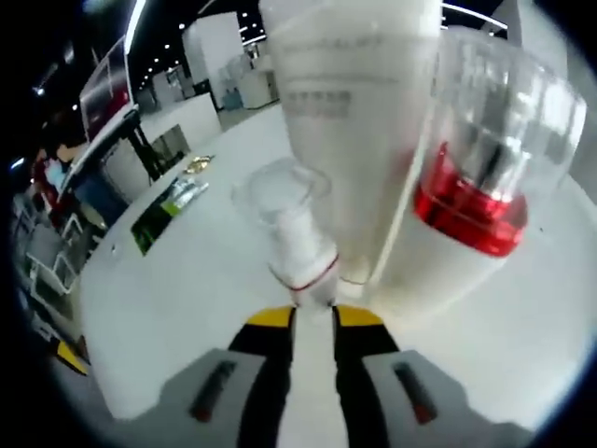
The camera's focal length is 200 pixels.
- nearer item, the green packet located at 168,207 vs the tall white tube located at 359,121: tall white tube
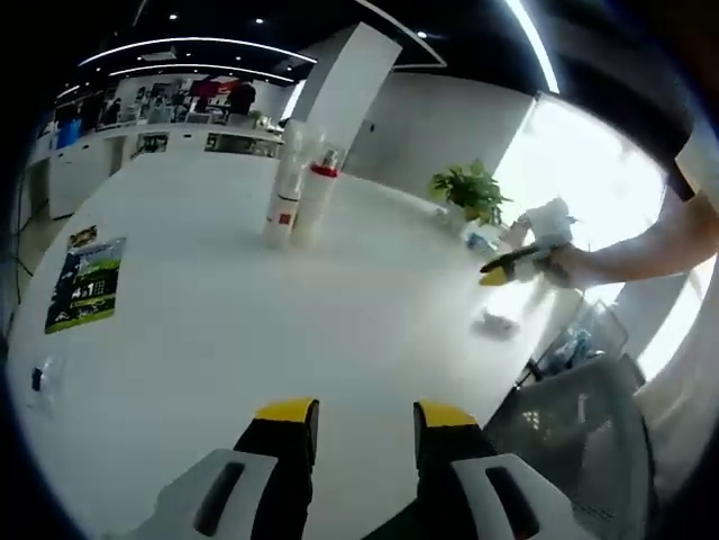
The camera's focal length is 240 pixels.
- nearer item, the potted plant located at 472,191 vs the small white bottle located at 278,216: small white bottle
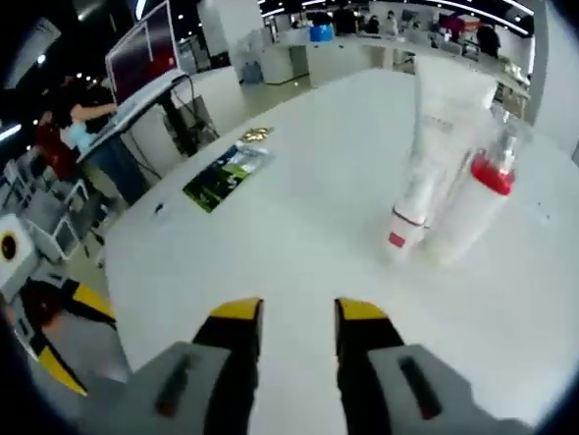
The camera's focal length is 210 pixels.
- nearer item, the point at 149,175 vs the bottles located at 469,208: bottles located at 469,208
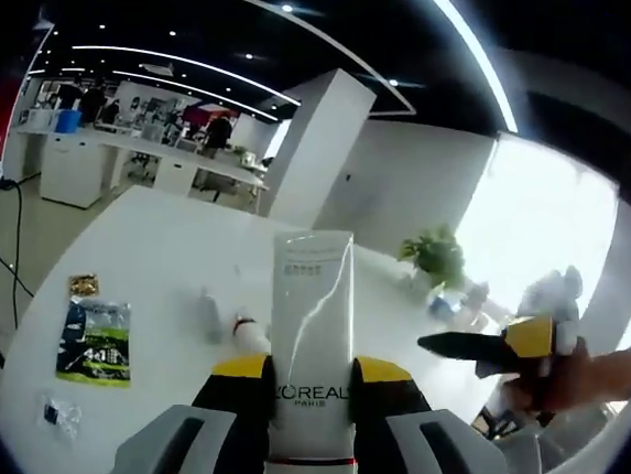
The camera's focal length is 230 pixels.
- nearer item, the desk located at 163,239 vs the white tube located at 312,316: white tube
